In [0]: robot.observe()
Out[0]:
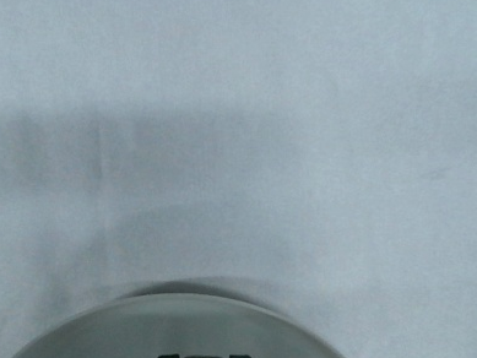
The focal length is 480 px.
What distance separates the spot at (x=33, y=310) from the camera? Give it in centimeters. 19.3
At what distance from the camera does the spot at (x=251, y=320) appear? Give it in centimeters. 18.0
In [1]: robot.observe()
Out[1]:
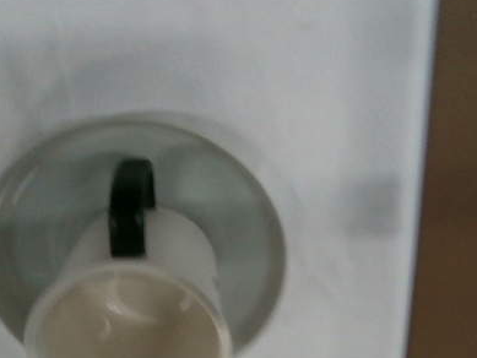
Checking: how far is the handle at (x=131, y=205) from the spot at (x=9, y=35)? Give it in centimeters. 11.7
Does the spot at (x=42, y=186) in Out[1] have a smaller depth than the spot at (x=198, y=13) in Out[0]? No
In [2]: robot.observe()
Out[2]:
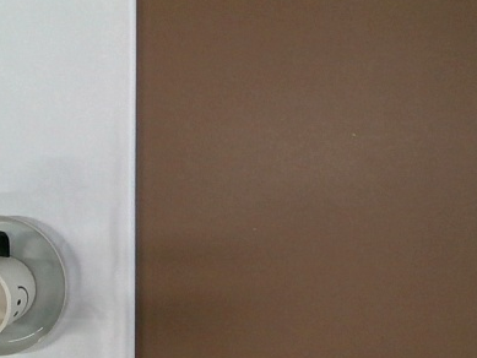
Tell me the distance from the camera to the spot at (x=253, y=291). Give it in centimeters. 61.7
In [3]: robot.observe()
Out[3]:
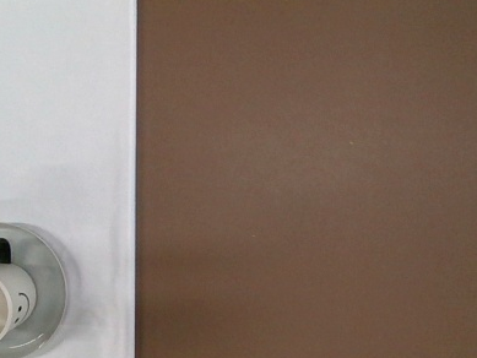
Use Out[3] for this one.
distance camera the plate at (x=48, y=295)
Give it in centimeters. 61.7
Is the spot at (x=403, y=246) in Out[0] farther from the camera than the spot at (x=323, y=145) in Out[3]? No
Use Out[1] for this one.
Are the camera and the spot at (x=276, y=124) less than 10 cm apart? No
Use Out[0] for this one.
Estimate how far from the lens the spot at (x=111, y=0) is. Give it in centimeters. 17.4
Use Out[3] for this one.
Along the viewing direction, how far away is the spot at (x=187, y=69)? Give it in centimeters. 63.1
